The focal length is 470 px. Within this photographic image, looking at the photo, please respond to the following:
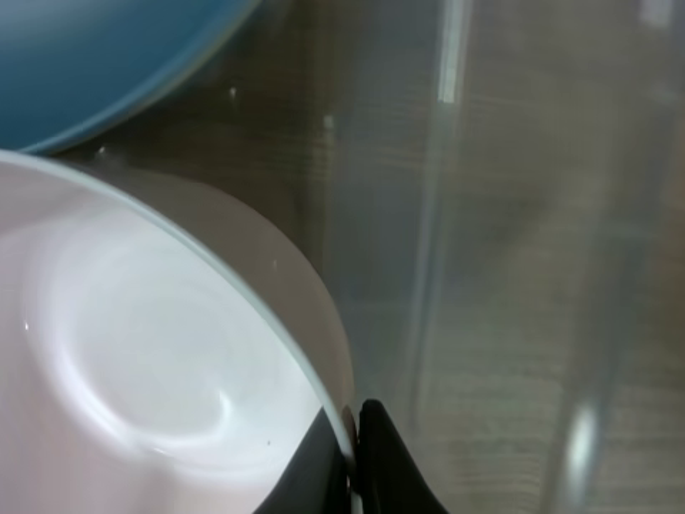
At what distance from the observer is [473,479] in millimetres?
229

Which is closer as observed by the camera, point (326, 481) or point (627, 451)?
point (326, 481)

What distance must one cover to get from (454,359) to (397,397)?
1.23 inches

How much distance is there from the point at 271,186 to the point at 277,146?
1.5 centimetres

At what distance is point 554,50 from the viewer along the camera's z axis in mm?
178

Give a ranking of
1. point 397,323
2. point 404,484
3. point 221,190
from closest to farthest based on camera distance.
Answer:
point 404,484, point 221,190, point 397,323

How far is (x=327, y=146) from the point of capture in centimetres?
17.6

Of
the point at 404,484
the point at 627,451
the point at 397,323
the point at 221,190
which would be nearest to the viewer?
the point at 404,484

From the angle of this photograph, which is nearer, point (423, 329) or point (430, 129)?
point (430, 129)

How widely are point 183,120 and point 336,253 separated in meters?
0.074

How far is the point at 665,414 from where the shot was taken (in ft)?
0.780

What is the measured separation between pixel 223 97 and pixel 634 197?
7.02 inches

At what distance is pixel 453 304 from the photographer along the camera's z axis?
0.201 metres

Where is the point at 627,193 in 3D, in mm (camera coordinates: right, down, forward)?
(126, -28, 200)

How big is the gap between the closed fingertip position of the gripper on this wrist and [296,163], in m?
0.108

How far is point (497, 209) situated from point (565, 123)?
0.044 meters

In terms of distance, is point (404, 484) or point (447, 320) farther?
point (447, 320)

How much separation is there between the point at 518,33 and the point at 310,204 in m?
0.104

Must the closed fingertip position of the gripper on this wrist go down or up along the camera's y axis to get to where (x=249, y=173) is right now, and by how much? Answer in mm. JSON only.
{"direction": "up", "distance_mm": 65}

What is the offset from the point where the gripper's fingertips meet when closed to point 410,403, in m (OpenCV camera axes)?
(0.029, 0.033, 0.116)

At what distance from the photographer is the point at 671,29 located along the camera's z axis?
18.3cm

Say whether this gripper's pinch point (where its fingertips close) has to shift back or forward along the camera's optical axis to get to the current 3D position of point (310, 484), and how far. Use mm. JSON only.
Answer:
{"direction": "back", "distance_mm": 34}

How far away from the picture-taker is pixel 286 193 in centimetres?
17.8

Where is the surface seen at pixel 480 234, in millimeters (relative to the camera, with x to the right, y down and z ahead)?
(58, -9, 194)

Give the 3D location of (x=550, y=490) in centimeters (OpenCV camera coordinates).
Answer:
(11.0, 12.3, 23.9)

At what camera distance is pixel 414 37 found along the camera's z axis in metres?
0.170

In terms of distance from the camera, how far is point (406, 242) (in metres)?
0.191
